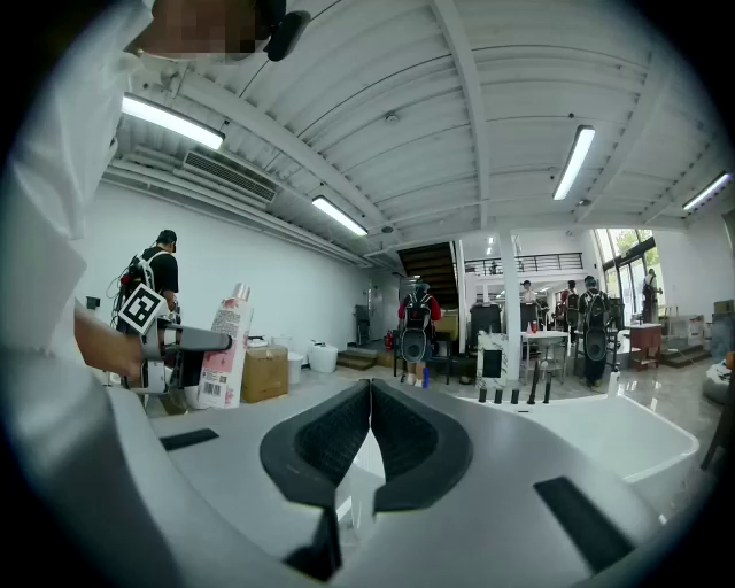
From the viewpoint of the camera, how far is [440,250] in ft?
12.89

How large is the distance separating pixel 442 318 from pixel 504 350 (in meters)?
1.25

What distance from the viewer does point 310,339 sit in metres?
3.56

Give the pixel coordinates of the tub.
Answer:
[620, 442]

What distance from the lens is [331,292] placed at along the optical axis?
13.691 ft

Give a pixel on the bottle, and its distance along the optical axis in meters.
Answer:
[230,374], 0.222 meters

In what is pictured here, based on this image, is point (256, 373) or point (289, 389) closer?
point (256, 373)

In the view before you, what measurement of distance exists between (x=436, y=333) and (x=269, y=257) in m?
3.29

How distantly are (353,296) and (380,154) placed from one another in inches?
142.38

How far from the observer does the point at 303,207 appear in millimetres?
2729

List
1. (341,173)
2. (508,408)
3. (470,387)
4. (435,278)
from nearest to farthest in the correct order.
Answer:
(508,408) < (341,173) < (470,387) < (435,278)

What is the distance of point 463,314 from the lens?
10.472ft

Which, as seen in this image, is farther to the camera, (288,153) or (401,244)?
(401,244)

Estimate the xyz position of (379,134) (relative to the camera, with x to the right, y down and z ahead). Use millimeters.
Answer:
(104, -1695, 1445)

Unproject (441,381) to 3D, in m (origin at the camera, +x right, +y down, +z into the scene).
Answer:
(1.229, 1.483, 2.666)

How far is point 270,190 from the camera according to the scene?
204.8 centimetres

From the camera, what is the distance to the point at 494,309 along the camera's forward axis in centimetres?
287.3

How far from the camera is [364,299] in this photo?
17.384 ft

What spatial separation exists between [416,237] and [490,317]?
2233 millimetres
